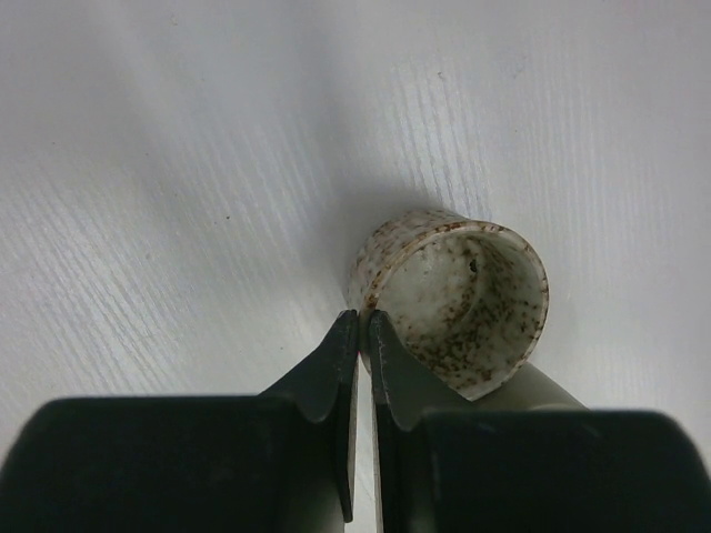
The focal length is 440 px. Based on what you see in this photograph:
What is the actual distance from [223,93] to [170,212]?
4.6cm

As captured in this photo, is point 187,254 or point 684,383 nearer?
point 187,254

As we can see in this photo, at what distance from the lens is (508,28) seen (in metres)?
0.16

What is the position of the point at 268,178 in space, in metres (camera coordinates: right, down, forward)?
(-0.034, -0.033, 0.159)

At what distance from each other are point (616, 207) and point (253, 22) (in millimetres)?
171

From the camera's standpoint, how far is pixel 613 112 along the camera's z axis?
7.16 inches

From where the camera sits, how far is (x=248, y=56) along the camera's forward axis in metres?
0.14

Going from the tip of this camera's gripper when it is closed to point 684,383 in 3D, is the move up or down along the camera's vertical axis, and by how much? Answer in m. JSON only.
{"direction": "down", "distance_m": 0.049}

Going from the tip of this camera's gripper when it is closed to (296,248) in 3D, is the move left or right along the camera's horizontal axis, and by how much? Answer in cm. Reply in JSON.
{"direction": "left", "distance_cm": 2.6}

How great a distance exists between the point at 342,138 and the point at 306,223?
0.04 metres

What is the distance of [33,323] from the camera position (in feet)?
0.51

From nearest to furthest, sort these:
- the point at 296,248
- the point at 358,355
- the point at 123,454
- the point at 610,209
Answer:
the point at 123,454, the point at 358,355, the point at 296,248, the point at 610,209

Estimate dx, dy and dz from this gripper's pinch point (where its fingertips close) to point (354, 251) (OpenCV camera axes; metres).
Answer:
(-0.003, -0.025, 0.027)

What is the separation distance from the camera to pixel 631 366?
236 mm

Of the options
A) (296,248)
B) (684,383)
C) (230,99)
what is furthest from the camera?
(684,383)

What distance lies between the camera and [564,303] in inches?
8.27

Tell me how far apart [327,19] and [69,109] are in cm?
8.9

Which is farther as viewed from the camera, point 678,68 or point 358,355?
point 678,68

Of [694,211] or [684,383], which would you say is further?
[684,383]

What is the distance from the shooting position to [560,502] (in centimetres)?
2.9

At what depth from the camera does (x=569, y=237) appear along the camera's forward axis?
198 mm

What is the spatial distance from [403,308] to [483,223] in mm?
58

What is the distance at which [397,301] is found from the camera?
7.41 inches

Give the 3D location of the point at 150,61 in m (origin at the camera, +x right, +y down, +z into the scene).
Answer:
(-0.068, -0.066, 0.139)

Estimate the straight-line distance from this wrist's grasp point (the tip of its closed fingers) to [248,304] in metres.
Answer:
0.05

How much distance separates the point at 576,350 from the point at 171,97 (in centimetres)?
21.5

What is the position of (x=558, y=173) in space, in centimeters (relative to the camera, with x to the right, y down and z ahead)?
(8.5, -4.0, 18.5)
